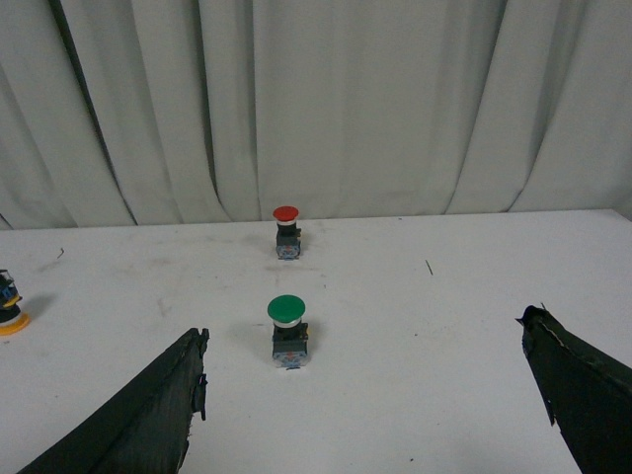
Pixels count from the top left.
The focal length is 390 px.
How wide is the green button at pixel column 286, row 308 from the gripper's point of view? Roughly 3.5 centimetres.
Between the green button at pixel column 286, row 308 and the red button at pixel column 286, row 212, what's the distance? Roughly 21.6 centimetres.
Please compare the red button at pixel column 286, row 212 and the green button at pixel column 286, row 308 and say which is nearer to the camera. The green button.
